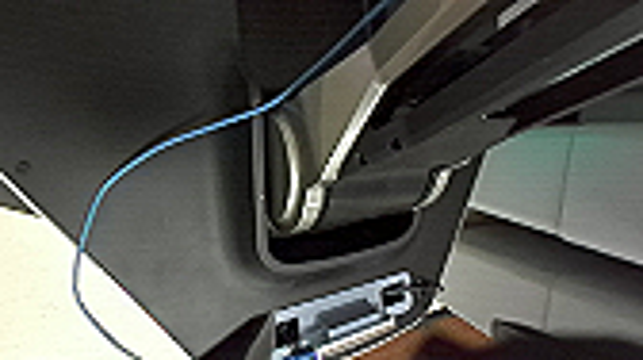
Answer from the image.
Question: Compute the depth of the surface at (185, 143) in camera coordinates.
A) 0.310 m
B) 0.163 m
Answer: A) 0.310 m

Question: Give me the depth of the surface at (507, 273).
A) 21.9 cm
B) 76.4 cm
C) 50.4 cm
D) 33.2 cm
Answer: B) 76.4 cm

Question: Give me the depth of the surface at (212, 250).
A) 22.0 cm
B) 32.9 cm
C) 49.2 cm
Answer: B) 32.9 cm

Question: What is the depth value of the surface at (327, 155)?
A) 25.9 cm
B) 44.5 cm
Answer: A) 25.9 cm

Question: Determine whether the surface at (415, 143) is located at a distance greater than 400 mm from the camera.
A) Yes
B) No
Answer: B) No

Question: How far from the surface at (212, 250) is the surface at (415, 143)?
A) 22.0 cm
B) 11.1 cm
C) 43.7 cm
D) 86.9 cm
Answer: A) 22.0 cm

